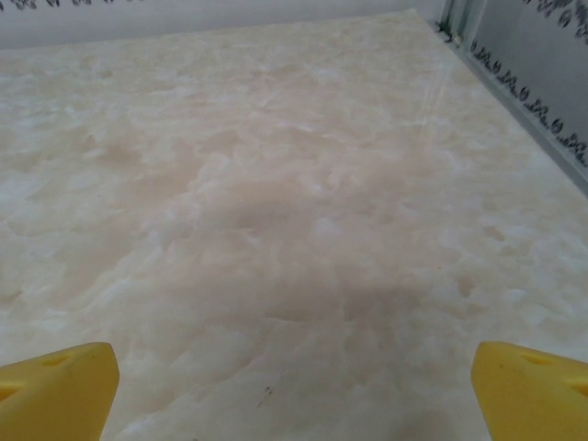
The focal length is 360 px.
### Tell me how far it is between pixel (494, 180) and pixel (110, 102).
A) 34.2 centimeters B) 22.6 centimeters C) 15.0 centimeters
A

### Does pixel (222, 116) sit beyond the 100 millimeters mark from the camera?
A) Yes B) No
A

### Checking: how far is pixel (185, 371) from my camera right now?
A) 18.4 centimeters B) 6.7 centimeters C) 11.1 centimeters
A

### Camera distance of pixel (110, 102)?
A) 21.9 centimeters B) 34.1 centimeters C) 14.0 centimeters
B

